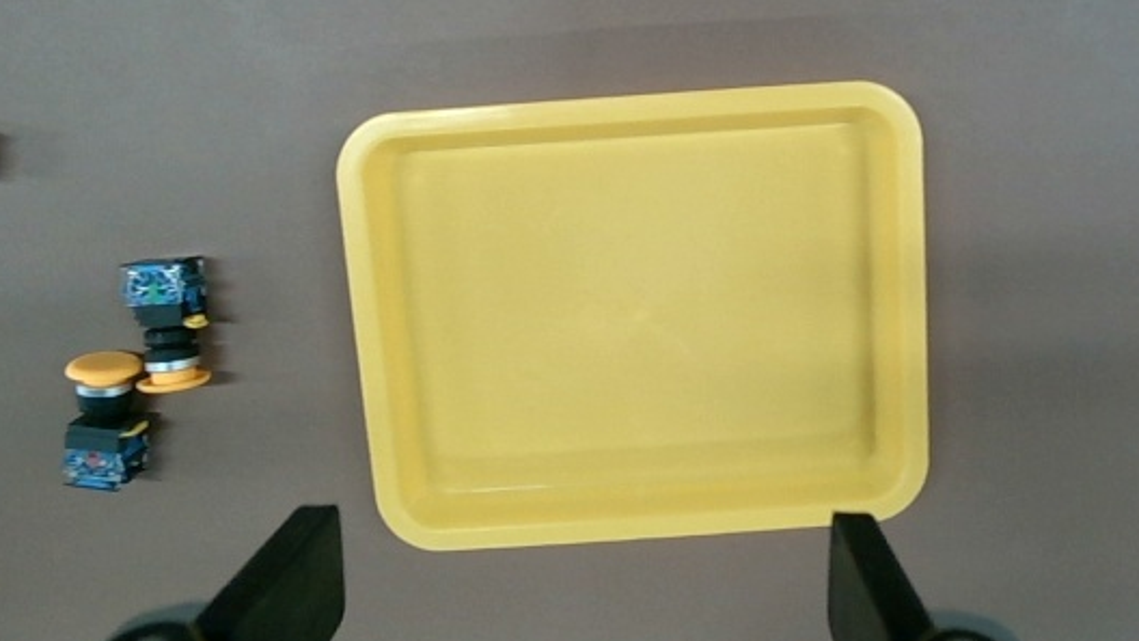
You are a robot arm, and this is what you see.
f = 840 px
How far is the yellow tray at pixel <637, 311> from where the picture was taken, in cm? Its depth is about 51.3 cm.
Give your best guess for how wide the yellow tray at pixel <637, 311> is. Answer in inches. About 13.0 in.
